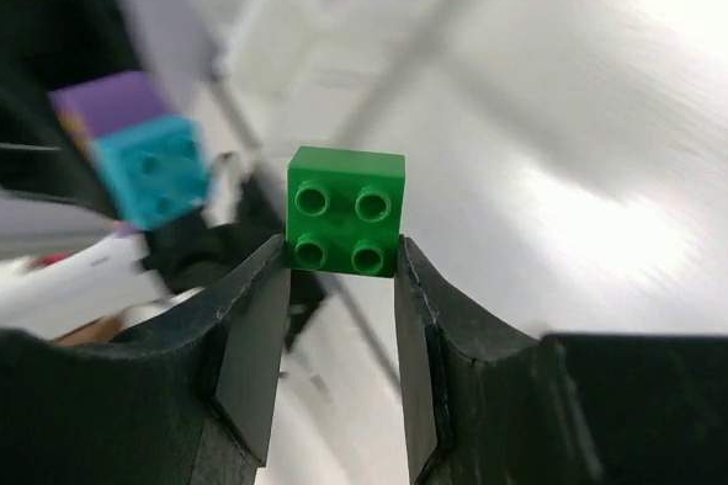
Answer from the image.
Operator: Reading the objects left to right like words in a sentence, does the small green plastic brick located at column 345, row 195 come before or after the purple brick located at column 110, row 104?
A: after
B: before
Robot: A
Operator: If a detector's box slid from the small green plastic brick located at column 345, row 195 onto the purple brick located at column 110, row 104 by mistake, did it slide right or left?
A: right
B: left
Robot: B
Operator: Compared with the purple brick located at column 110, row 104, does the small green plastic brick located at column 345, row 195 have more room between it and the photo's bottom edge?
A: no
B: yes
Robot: A
